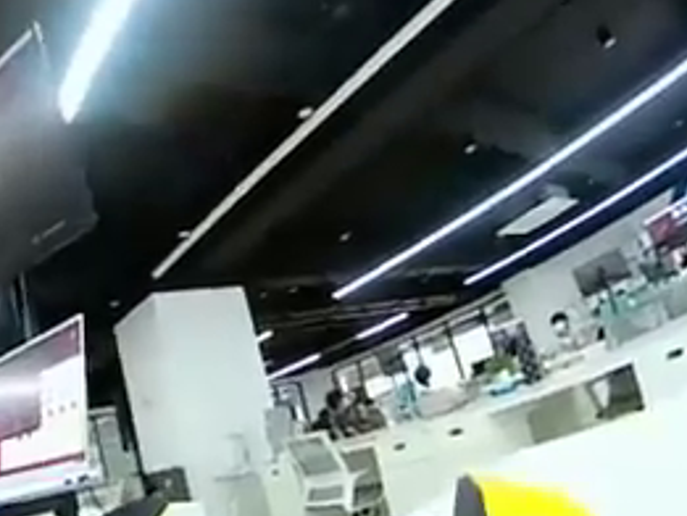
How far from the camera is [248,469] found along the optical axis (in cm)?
459.6

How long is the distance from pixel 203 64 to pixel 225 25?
11.62 inches

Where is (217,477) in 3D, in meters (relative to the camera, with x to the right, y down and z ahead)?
(-1.033, 1.943, 4.500)

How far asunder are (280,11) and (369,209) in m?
2.541

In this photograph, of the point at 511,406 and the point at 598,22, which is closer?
the point at 511,406

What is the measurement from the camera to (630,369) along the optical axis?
2.208 m

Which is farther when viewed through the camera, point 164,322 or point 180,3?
point 164,322

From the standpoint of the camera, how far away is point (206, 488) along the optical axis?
4434 mm

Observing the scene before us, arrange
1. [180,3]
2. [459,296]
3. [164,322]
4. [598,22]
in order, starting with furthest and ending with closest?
[459,296] > [164,322] > [598,22] > [180,3]

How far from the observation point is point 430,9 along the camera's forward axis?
9.187 ft

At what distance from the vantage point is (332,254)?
5.569 metres

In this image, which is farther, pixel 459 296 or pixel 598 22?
pixel 459 296

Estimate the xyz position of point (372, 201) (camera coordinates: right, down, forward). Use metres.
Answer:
(0.265, -0.499, 4.924)

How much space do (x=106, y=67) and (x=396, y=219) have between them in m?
3.351

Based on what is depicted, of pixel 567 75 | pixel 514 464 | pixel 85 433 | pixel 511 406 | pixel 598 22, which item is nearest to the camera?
pixel 85 433

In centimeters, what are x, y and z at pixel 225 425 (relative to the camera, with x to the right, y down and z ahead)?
(-102.3, 152.0, 475.9)

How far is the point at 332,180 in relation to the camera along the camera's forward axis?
4330 mm

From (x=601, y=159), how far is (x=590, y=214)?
0.592 metres

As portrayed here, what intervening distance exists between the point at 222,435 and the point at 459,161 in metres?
3.197

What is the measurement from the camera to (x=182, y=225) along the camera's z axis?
14.080 ft

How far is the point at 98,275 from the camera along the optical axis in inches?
180.30

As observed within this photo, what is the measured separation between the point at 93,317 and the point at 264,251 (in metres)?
1.917

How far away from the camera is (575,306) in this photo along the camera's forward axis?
5.042 m
